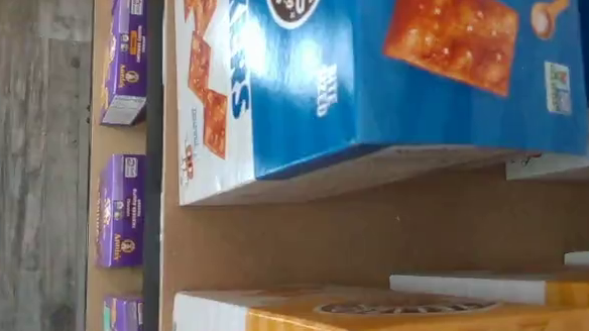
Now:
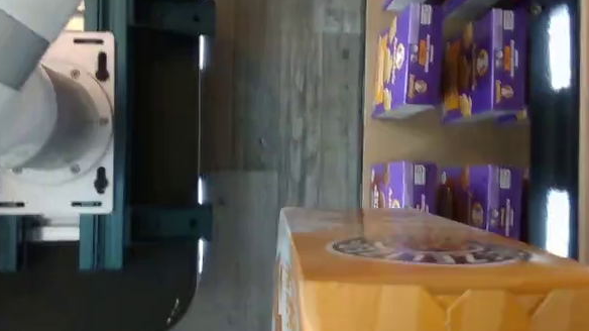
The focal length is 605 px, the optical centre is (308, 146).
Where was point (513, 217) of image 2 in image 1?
hidden
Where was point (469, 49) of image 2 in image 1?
hidden
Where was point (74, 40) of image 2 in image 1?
out of view
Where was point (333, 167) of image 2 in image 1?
[60, 181]
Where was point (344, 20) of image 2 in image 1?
[74, 28]
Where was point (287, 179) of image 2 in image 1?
[4, 196]
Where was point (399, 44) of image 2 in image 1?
[113, 37]
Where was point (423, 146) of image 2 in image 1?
hidden
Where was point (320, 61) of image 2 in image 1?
[45, 68]
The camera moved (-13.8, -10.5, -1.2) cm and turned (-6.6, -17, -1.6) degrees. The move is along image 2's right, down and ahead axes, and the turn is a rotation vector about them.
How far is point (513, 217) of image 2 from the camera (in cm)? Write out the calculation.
Match in image 1: hidden, so can't triangulate
Depth ≈ 82.2 cm
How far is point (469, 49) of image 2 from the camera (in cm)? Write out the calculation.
Match in image 1: hidden, so can't triangulate
Depth ≈ 90.9 cm
